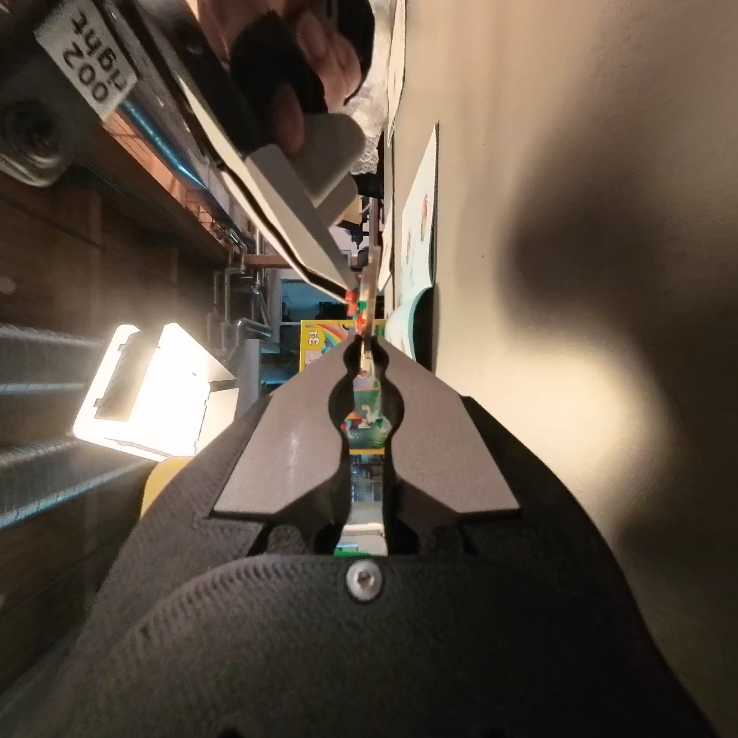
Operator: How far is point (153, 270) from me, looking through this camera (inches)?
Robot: 153.2 in
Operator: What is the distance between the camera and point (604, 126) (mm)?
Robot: 82 mm
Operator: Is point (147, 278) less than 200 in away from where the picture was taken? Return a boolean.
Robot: true
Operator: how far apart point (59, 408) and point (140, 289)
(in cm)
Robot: 158.9 cm
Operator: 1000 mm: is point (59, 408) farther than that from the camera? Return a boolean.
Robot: true
